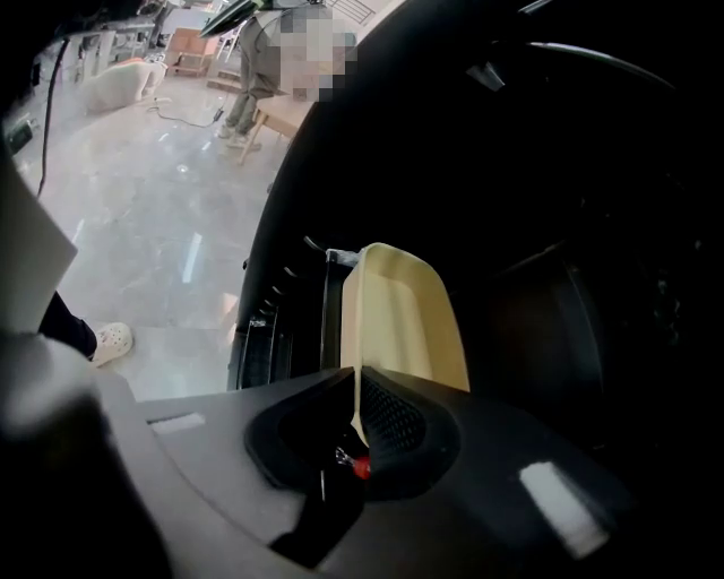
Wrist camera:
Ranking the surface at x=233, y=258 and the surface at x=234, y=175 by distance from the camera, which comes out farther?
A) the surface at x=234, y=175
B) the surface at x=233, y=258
A
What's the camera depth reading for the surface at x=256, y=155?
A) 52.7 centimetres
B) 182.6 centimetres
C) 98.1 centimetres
C
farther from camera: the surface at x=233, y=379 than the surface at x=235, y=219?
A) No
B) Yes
A
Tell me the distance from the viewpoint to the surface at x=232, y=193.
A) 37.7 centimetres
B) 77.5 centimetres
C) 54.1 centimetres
B
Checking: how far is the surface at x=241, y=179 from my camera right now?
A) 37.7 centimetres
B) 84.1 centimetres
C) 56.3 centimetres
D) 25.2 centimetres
B
